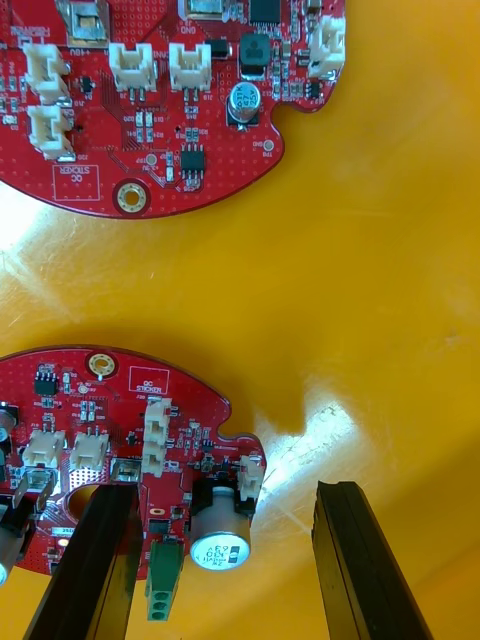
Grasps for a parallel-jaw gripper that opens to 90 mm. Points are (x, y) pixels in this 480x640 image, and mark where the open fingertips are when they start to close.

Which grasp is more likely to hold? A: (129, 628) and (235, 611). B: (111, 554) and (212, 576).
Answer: B

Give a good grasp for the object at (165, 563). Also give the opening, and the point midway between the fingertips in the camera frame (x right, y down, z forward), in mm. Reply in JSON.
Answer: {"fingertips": [[112, 562], [213, 573]], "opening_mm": 32, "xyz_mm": [-21, 81, 122]}

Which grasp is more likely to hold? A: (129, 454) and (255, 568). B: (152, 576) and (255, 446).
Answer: A

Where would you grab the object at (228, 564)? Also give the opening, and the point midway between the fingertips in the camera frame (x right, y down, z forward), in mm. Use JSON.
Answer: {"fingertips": [[191, 461], [269, 534]], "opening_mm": 38, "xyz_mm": [1, 53, 110]}

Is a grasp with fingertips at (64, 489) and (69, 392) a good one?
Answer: Yes

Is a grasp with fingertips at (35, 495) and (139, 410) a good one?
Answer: No

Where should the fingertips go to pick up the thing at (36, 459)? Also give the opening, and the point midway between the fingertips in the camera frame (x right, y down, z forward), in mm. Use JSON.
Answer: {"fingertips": [[69, 483], [70, 401]], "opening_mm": 28, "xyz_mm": [-41, 35, 100]}

